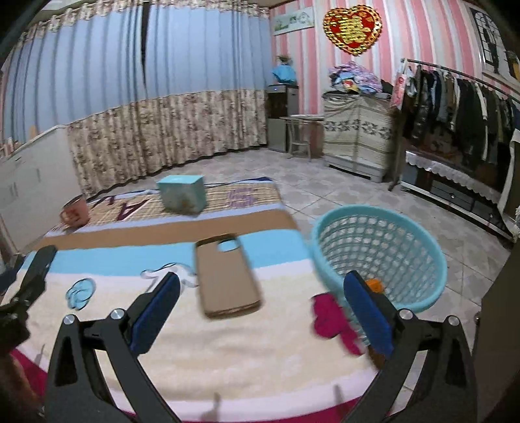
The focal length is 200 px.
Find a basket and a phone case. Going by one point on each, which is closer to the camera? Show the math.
Basket: pixel (380, 243), depth ≈ 38.4 cm
Phone case: pixel (228, 288), depth ≈ 24.0 cm
Comparison: 24.0 < 38.4
Answer: phone case
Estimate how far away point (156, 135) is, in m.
2.065
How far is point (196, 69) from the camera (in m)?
1.989
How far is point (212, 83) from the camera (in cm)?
221.0
